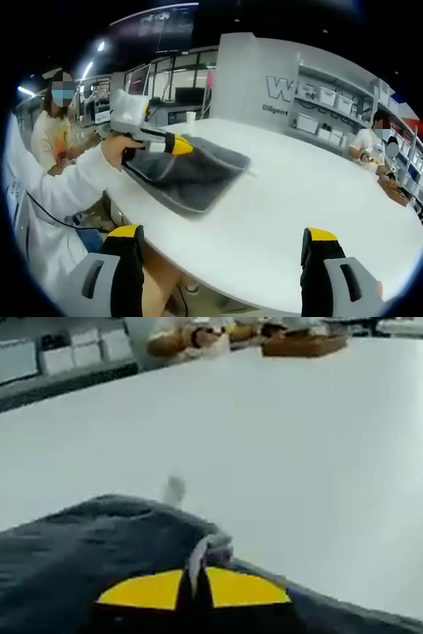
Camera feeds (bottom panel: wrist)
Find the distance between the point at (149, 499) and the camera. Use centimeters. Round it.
37 cm

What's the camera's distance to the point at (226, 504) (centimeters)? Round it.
35 cm

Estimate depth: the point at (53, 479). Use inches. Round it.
17 in

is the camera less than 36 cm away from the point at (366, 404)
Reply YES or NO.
NO

